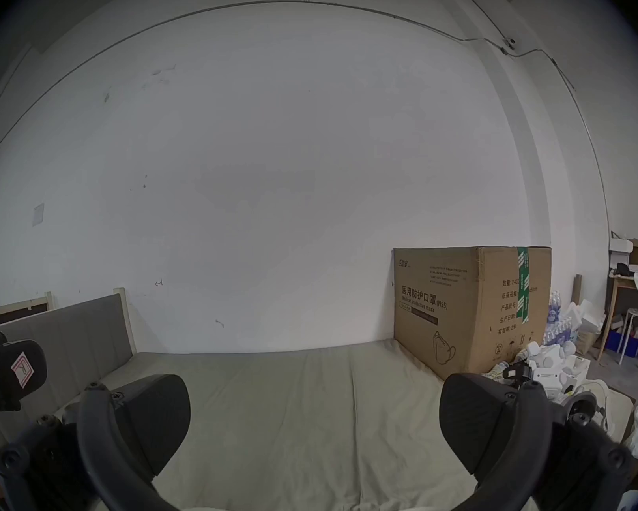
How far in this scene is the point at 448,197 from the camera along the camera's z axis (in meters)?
1.194

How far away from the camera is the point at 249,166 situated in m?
1.047

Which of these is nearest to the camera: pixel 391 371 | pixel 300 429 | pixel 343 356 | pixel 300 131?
pixel 300 429

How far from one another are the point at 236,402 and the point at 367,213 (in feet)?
3.352

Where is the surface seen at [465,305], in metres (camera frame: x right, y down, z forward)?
(0.475, 0.154, 0.613)

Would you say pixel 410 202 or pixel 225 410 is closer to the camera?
pixel 225 410

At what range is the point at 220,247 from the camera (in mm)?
1030

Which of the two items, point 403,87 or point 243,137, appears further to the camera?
point 403,87

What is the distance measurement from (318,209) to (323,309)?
498 mm

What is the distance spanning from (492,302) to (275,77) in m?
1.535

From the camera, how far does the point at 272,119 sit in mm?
1060

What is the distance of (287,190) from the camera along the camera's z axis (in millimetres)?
1074

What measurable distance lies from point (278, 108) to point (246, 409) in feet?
4.572

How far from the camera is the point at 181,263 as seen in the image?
39.42 inches

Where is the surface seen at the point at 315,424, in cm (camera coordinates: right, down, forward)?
(-0.8, 47.6, 51.4)

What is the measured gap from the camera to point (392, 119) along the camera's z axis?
1.149 metres

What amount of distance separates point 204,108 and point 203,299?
1.078 meters

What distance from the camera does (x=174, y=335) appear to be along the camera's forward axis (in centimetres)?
98.9

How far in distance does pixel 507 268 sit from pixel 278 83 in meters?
1.439

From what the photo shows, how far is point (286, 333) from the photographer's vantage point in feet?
3.522

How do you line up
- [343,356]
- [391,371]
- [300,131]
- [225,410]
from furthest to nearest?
[300,131] > [343,356] > [391,371] > [225,410]

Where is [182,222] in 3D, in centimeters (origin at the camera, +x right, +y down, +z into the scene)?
(-69.5, -17.6, 100.1)

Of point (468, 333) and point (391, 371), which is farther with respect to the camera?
point (391, 371)
